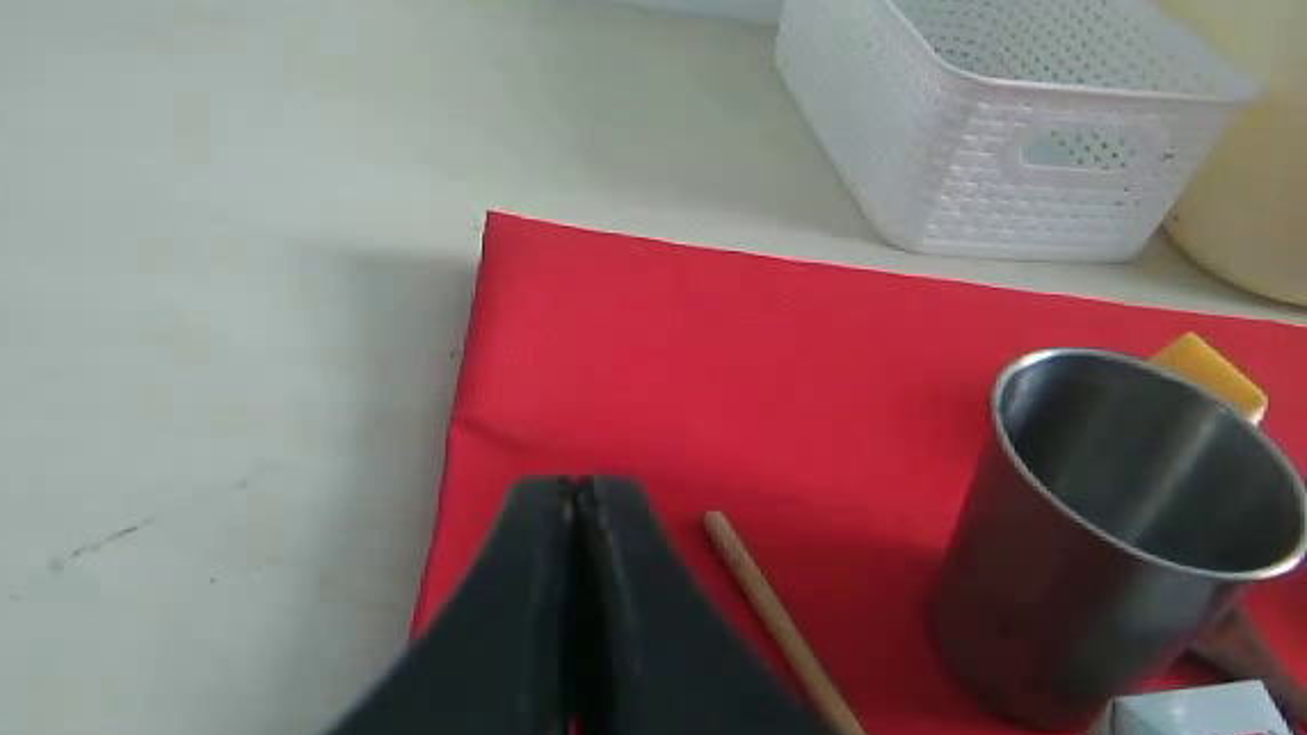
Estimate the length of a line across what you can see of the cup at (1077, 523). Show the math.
Real size ≈ 9.9 cm
Edges: (934, 634), (1227, 408)
Size in pixels = √((1227 - 934)² + (634 - 408)²) = 370 px
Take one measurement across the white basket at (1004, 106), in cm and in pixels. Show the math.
Real size ≈ 21.9 cm
Edges: (778, 50), (1221, 129)
Size in pixels = √((1221 - 778)² + (129 - 50)²) = 450 px
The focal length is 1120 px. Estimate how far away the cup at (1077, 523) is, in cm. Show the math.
Distance from the camera = focal length · real size / size in pixels = 1120 · 9.9 / 370 = 30.0 cm
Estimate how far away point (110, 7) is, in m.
0.572
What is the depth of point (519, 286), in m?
0.392
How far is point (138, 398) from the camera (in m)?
0.359
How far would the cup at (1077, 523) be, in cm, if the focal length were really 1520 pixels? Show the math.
Distance from the camera = focal length · real size / size in pixels = 1520 · 9.9 / 370 = 40.7 cm
